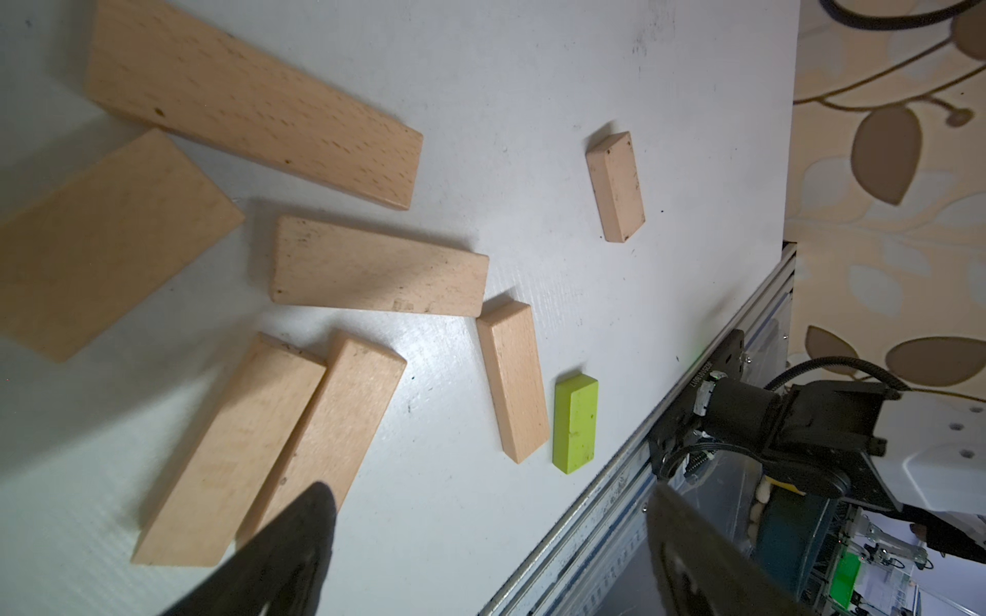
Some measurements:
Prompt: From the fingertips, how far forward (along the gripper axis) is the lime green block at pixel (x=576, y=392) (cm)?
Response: around 11.8 cm

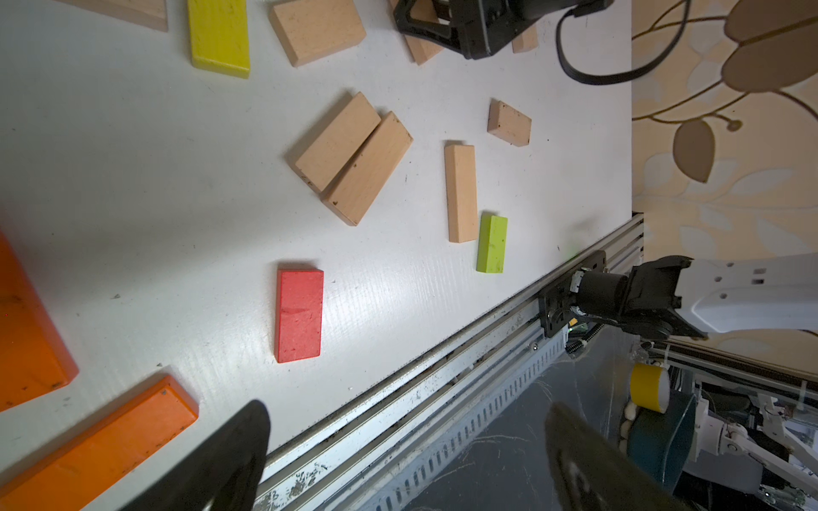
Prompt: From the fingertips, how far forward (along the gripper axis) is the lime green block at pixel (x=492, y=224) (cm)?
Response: around 22.7 cm

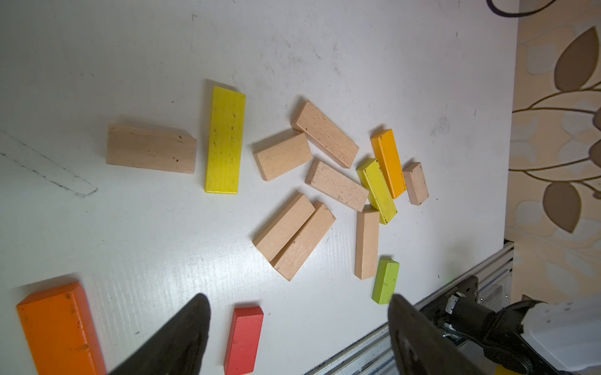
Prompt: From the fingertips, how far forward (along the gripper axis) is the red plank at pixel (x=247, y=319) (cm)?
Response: around 7.2 cm

